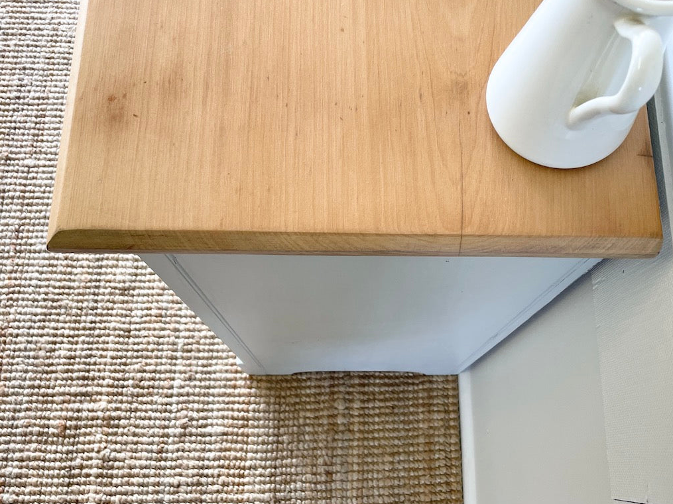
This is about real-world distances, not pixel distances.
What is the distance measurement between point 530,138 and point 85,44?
319 millimetres

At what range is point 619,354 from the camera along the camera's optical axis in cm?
42

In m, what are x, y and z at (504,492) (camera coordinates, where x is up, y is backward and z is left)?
(-0.30, -0.69, -0.21)

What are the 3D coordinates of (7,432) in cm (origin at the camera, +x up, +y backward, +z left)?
(-29, -92, 52)

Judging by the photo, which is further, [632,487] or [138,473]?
[138,473]

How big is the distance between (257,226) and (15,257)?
799 mm

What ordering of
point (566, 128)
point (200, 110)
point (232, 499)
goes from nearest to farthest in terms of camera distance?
point (566, 128)
point (200, 110)
point (232, 499)

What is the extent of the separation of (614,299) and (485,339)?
10.2 inches

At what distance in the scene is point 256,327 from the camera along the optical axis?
64cm

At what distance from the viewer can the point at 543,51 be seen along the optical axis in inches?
12.5

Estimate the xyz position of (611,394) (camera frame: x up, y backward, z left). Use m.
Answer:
(-0.11, -0.42, -0.21)

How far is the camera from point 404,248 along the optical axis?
38 centimetres

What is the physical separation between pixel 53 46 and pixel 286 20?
864 mm

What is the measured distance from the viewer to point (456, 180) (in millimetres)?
384

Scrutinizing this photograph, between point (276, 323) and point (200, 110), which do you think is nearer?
point (200, 110)

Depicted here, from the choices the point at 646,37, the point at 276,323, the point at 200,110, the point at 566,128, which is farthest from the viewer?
the point at 276,323

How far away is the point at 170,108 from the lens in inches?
16.0

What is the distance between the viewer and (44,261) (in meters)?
1.00

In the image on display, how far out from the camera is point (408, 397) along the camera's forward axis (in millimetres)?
928

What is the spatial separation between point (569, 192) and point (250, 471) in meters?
0.71

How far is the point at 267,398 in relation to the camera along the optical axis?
0.93m

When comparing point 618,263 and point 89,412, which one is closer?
point 618,263

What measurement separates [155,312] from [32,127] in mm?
415
